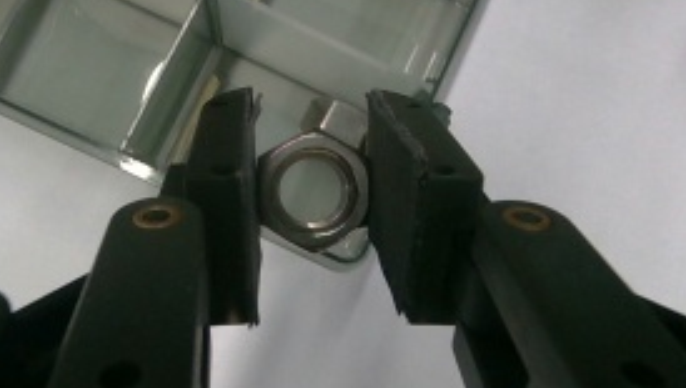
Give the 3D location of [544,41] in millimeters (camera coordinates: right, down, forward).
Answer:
(67, -52, 191)

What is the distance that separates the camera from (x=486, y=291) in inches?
3.29

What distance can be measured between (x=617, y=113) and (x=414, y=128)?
12.2cm

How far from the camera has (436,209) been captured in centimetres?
8.7

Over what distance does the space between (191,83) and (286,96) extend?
0.031 m

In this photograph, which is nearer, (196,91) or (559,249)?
(559,249)

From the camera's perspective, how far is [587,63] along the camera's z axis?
0.633ft

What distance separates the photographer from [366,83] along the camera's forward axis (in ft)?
0.500

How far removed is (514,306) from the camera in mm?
72

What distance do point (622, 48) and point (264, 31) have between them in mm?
126

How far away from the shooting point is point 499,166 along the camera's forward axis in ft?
0.607

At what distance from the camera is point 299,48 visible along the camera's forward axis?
0.148 metres

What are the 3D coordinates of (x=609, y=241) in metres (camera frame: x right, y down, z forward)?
(0.087, 0.016, 0.189)

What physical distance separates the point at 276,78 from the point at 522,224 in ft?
0.364

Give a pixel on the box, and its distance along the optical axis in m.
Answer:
(38, 113), 0.161 m

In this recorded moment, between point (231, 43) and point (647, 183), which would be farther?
point (647, 183)

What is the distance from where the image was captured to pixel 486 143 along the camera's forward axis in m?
0.185

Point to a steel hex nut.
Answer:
[316,188]

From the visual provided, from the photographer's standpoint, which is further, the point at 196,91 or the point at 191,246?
the point at 196,91
